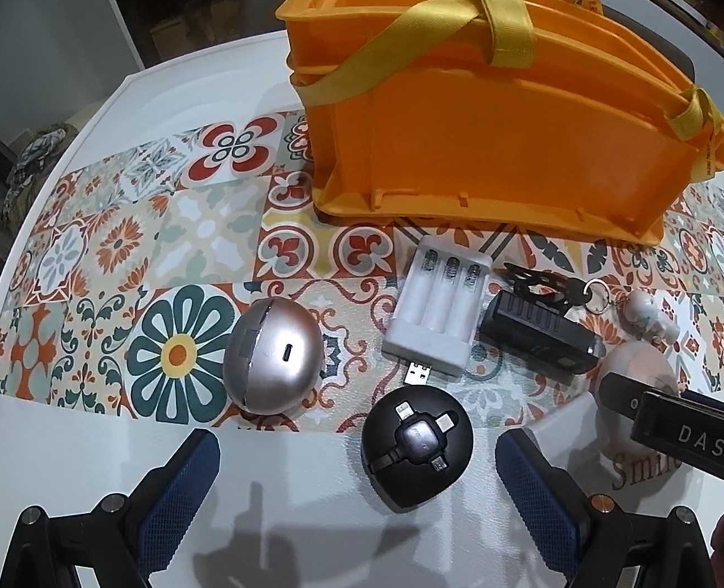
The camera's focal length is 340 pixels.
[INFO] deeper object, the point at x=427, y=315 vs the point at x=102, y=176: the point at x=102, y=176
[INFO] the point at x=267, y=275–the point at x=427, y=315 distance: 10.4 centimeters
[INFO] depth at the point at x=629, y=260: 21.9 centimeters
